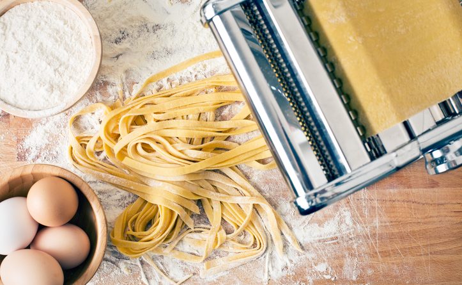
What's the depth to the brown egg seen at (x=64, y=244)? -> 64.0cm
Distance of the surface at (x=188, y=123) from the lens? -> 71.4cm
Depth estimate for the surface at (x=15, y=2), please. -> 68.9cm
